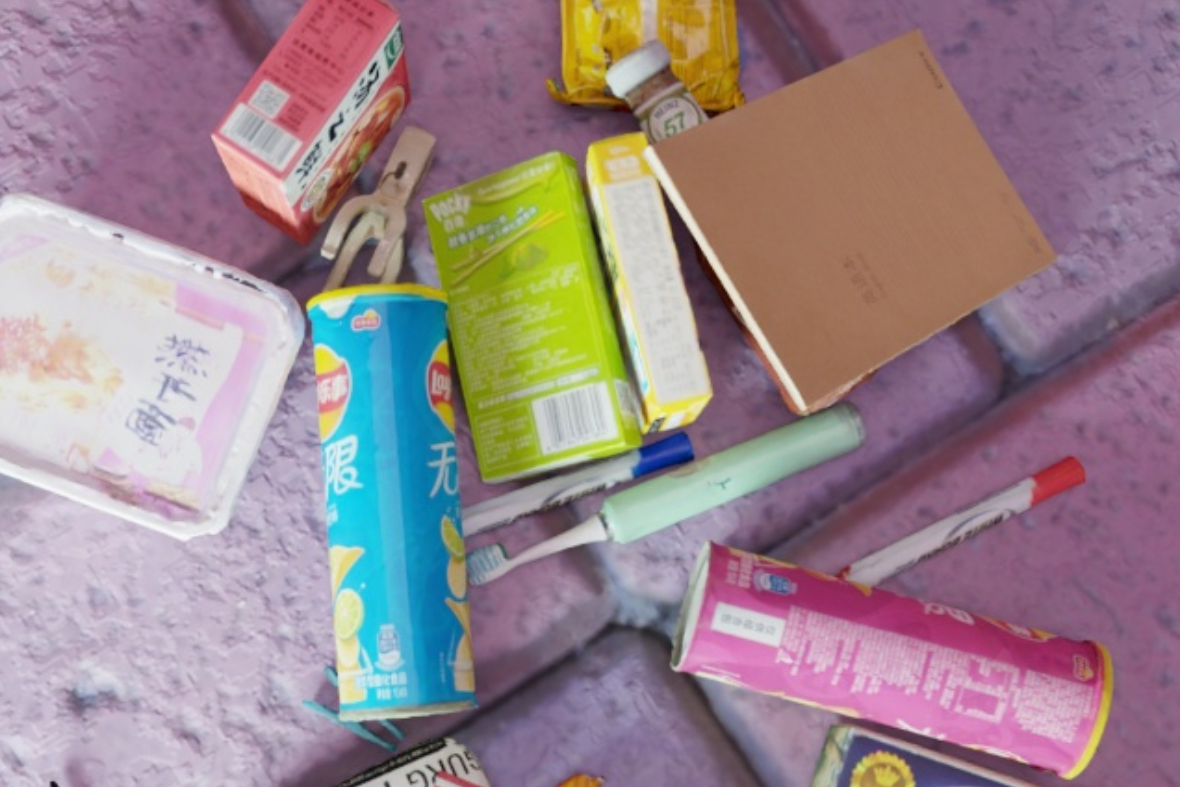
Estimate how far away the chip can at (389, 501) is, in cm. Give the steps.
Opposite edges: (375, 284), (411, 716)
True span across the line of sight ≈ 21.7 cm
Apparent span = sqrt((411 - 375)^2 + (716 - 284)^2) = 433 px
Focal length ≈ 1700 px
Distance = focal length * true span / apparent span = 1700 * 21.7 / 433 = 85.2 cm
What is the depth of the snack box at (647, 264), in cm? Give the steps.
Opposite edges: (611, 137), (681, 428)
True span across the line of sight ≈ 15.4 cm
Apparent span = sqrt((681 - 611)^2 + (428 - 137)^2) = 299 px
Distance = focal length * true span / apparent span = 1700 * 15.4 / 299 = 87.6 cm
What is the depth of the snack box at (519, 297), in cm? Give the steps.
Opposite edges: (488, 175), (566, 469)
True span across the line of sight ≈ 15.8 cm
Apparent span = sqrt((566 - 488)^2 + (469 - 175)^2) = 304 px
Distance = focal length * true span / apparent span = 1700 * 15.8 / 304 = 88.4 cm
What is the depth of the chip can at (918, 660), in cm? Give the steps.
Opposite edges: (685, 599), (1108, 718)
True span across the line of sight ≈ 22.3 cm
Apparent span = sqrt((1108 - 685)^2 + (718 - 599)^2) = 439 px
Distance = focal length * true span / apparent span = 1700 * 22.3 / 439 = 86.4 cm
